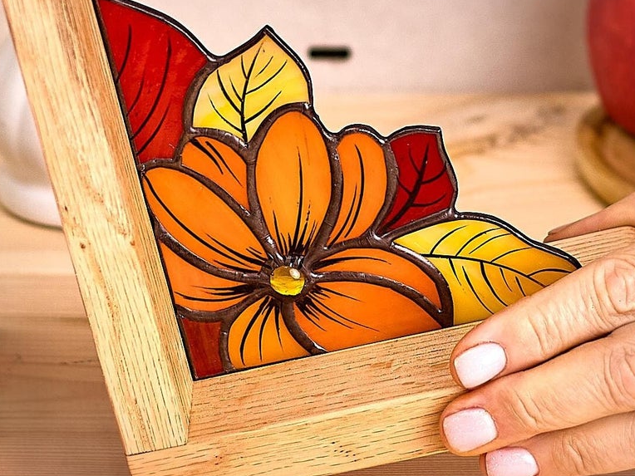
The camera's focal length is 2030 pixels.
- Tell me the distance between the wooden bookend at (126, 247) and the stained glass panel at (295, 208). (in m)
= 0.057
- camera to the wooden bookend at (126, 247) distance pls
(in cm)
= 48.2
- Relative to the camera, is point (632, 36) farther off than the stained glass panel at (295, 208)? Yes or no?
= Yes
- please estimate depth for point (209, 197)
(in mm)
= 518
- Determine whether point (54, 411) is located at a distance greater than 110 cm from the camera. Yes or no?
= No
